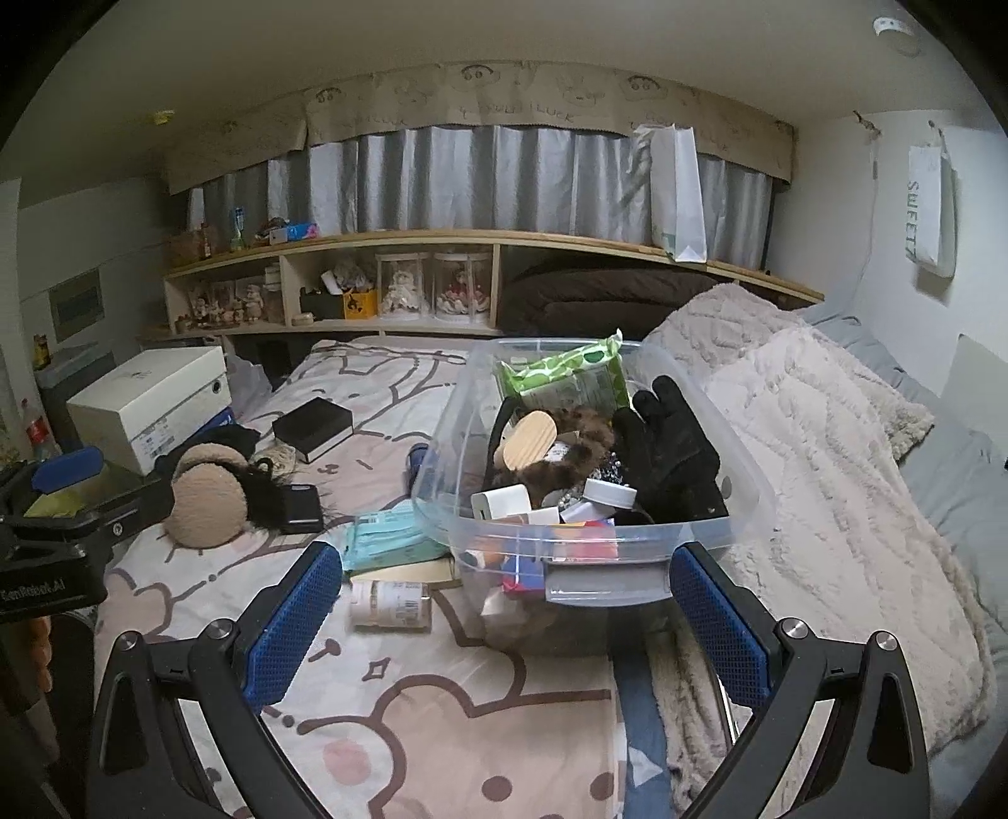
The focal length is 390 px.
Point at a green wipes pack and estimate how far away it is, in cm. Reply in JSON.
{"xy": [583, 377], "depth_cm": 47.9}
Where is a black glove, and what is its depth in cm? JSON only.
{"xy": [670, 462], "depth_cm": 33.5}
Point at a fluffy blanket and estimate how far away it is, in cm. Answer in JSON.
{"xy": [820, 576], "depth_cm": 28.1}
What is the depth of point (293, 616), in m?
0.075
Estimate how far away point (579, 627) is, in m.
0.353
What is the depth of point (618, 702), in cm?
27.9
